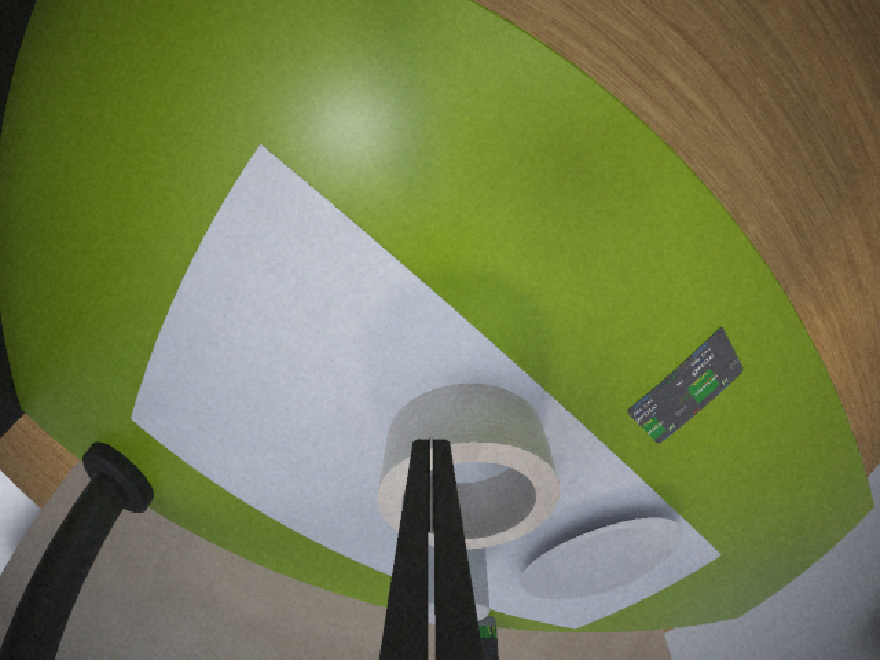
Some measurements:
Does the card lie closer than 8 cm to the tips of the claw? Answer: no
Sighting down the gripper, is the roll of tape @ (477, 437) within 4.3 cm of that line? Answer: yes
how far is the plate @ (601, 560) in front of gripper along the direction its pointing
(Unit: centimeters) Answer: 5.3
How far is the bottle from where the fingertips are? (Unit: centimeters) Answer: 40.8
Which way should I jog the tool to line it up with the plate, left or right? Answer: right
